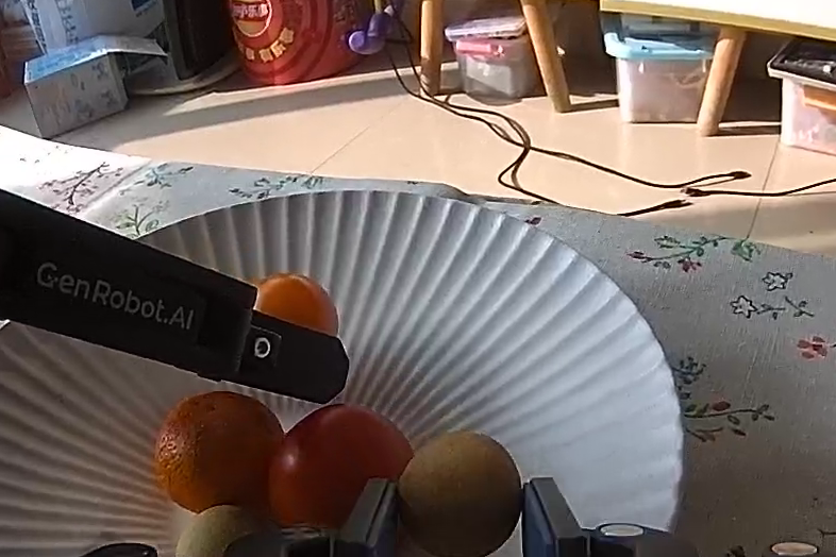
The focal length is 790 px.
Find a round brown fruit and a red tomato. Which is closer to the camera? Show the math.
Round brown fruit: at (462, 496), depth ~ 13.5 cm
Red tomato: at (336, 465), depth ~ 18.1 cm
Comparison: 13.5 < 18.1
Answer: round brown fruit
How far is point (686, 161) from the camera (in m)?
1.011
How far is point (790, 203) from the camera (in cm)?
91.2
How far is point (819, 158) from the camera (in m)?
0.982
